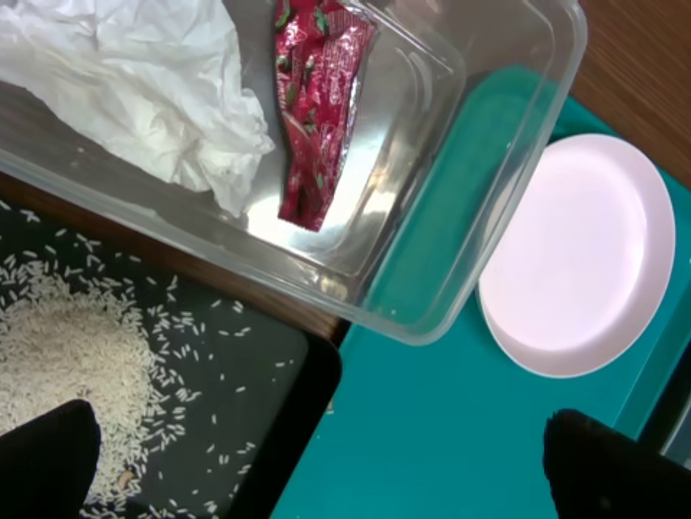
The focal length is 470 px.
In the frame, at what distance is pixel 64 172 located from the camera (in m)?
0.251

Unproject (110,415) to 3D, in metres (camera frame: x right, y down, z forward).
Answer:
(-0.147, 0.098, 0.284)

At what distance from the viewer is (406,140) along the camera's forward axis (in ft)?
1.045

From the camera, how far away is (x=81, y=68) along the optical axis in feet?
0.723

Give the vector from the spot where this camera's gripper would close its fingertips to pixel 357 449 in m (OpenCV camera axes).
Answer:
(0.014, 0.107, 0.254)

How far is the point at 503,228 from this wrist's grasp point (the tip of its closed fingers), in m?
0.169

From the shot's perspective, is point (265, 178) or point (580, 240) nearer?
point (265, 178)

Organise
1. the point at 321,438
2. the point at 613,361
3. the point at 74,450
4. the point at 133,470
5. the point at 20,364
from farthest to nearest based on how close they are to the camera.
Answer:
the point at 613,361 > the point at 321,438 > the point at 133,470 > the point at 20,364 > the point at 74,450

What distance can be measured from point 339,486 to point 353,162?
0.237 metres

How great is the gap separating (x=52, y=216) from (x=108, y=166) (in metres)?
0.043

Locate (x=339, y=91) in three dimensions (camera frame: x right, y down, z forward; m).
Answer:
(-0.004, -0.094, 0.261)

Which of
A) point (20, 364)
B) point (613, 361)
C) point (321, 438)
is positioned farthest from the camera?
point (613, 361)

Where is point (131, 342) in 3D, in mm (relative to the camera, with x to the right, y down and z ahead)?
(-132, 51, 281)

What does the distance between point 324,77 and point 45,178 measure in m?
0.161

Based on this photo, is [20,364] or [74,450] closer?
[74,450]

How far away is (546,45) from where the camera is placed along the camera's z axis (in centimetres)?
23.8

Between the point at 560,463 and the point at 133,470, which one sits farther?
the point at 133,470

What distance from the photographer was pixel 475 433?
0.383m

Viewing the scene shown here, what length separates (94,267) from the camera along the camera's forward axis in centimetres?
26.8

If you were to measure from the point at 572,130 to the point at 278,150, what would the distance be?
9.00 inches

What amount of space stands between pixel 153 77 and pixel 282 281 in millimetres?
138

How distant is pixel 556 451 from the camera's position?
9.4 cm

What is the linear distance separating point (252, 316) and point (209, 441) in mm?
90

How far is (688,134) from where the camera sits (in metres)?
0.412

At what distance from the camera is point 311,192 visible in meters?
0.272

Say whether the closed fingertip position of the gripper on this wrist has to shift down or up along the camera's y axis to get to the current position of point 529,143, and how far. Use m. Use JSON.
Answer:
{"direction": "up", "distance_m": 0.091}

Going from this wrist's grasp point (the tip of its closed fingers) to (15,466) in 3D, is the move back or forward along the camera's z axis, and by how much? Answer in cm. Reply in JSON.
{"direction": "back", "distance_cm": 2.7}
